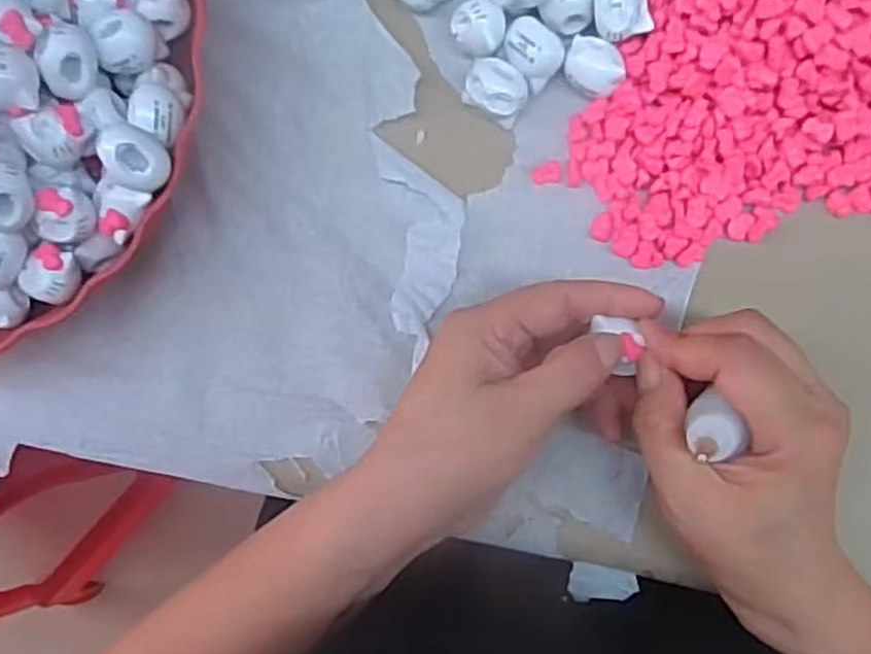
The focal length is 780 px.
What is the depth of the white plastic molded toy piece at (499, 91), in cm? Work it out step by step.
Endpoints: (468, 71), (525, 106)
Real size ≈ 2.7 cm
Size in pixels = √((525 - 468)² + (106 - 71)²) = 67 px
Depth = focal length · real size / size in pixels = 780 · 2.7 / 67 = 31.4 cm
